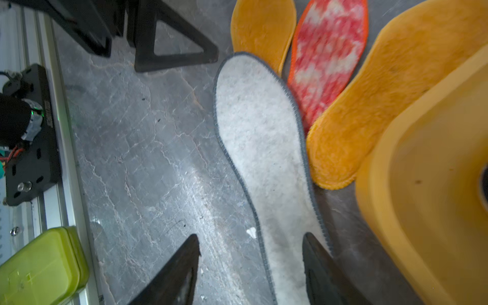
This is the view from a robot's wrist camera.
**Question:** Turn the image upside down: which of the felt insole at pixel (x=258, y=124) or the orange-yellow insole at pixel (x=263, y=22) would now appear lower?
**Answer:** The orange-yellow insole

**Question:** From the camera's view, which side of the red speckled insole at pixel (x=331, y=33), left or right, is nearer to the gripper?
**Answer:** Left

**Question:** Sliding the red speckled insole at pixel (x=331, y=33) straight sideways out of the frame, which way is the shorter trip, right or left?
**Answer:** Right

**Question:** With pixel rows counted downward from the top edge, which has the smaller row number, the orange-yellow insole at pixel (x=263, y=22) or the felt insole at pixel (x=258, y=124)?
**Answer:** The orange-yellow insole

